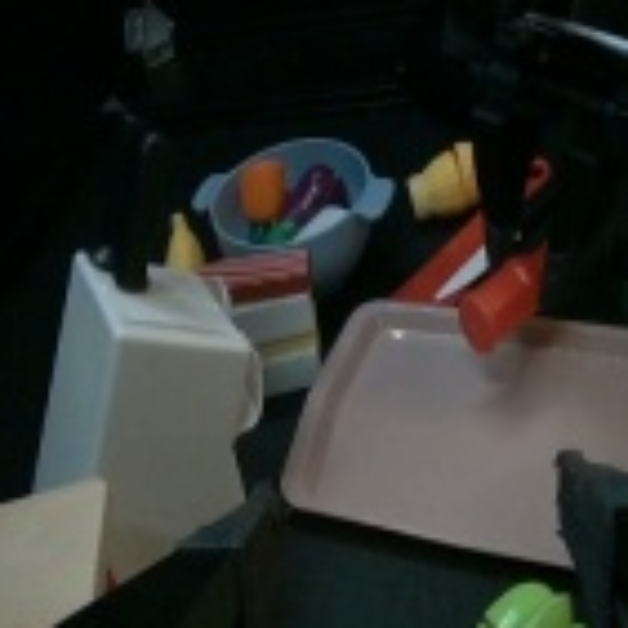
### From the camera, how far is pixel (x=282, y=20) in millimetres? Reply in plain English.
The distance from the camera to pixel (x=282, y=20) is 968 millimeters.

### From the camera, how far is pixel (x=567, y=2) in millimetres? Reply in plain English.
The distance from the camera to pixel (x=567, y=2) is 346 millimeters.

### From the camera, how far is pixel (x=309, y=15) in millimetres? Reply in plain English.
The distance from the camera to pixel (x=309, y=15) is 956 millimeters.

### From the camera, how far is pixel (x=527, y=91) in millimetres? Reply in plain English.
The distance from the camera to pixel (x=527, y=91) is 362 millimeters.

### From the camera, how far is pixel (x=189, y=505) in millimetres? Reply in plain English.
The distance from the camera to pixel (x=189, y=505) is 409 millimeters.

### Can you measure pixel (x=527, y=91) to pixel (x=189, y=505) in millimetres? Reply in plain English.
The straight-line distance between pixel (x=527, y=91) and pixel (x=189, y=505) is 255 millimeters.

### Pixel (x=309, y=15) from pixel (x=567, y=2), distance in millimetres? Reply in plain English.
The segment joining pixel (x=309, y=15) and pixel (x=567, y=2) has a length of 649 millimeters.

